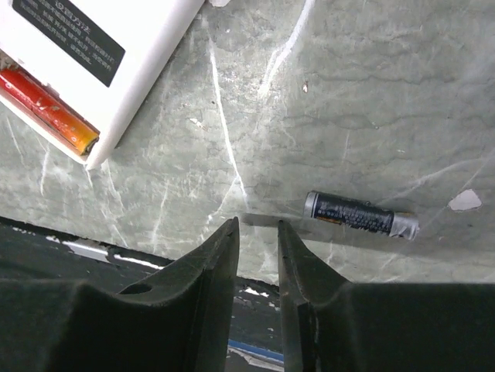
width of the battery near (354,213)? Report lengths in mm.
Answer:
11 mm
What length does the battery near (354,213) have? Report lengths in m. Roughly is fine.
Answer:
0.04 m
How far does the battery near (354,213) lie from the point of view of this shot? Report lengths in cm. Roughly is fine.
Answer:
13 cm
